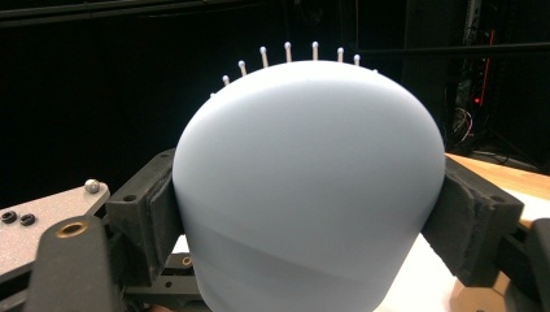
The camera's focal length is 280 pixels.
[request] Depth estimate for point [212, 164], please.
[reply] 72 millimeters or so.
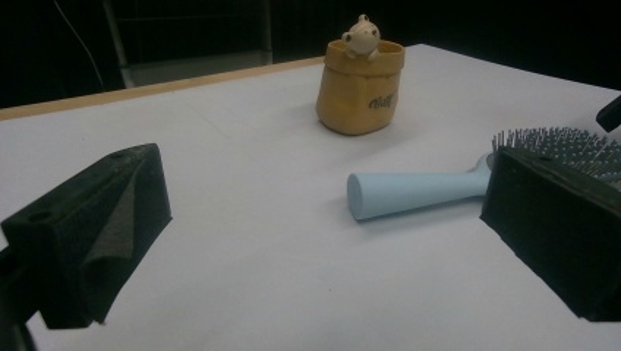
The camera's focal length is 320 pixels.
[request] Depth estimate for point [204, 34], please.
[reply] 1636 millimeters or so.
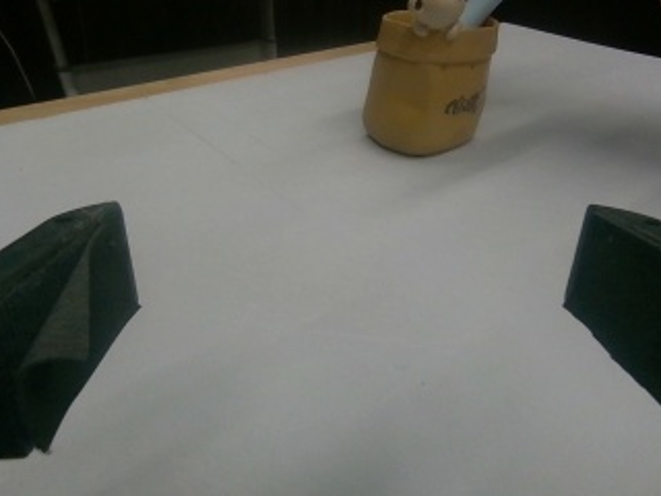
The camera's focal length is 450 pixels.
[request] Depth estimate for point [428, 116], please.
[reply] 279 millimeters or so.
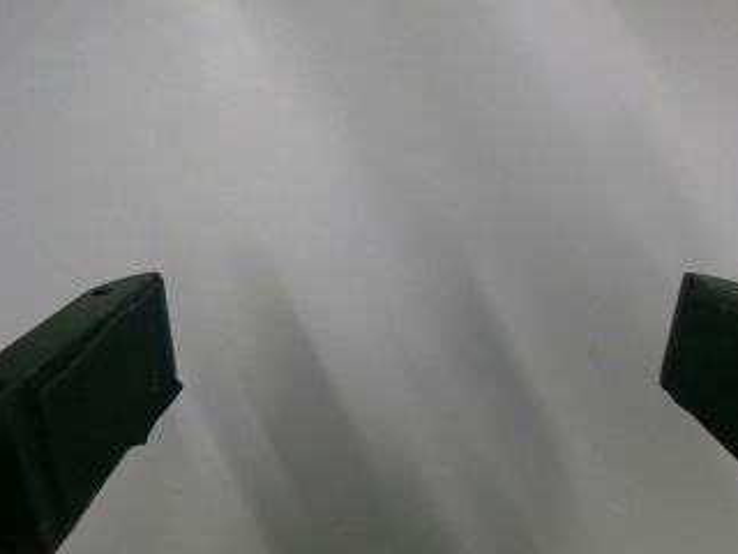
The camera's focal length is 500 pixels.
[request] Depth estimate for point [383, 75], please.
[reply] 139 millimeters or so.
